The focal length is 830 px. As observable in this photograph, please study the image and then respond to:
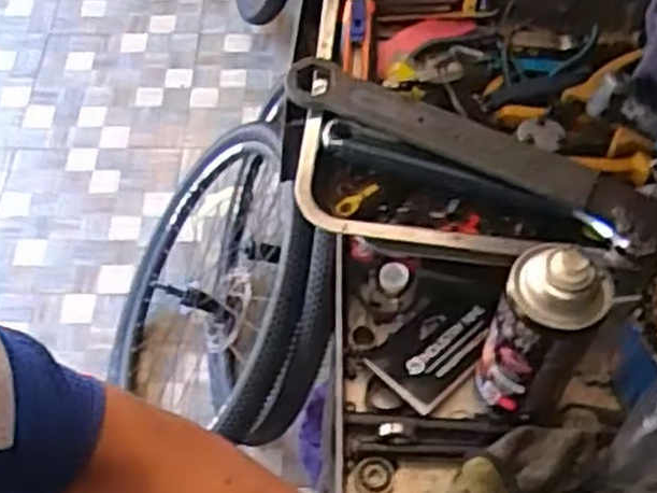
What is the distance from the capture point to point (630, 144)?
67.9 centimetres

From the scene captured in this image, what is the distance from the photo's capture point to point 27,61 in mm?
2132

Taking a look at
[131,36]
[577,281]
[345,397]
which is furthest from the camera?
[131,36]

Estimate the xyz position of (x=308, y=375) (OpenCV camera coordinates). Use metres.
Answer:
(-0.028, 0.177, 1.146)

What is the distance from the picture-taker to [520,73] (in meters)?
0.754

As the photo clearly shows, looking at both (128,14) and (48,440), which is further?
(128,14)

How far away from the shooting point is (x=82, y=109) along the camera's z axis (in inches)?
79.21

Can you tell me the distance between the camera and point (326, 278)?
1128 millimetres

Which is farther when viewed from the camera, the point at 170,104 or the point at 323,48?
the point at 170,104

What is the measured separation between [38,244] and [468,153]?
4.467ft

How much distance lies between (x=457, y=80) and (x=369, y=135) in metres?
0.103

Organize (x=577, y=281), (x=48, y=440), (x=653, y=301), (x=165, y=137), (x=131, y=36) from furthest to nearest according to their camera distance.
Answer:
(x=131, y=36), (x=165, y=137), (x=653, y=301), (x=577, y=281), (x=48, y=440)

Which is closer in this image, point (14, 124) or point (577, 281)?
point (577, 281)

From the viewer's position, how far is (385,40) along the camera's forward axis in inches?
29.85

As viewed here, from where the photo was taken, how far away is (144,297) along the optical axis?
1.666 m

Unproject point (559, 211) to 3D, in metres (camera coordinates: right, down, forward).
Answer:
(0.182, -0.027, 0.658)

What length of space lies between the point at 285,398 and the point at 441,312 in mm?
506

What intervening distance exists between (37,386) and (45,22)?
2.062m

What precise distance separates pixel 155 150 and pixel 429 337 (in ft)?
4.552

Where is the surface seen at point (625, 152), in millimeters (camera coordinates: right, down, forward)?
(241, -76, 682)

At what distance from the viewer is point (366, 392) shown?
2.153 ft

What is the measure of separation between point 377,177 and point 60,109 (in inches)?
60.59

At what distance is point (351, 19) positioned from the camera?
728 mm
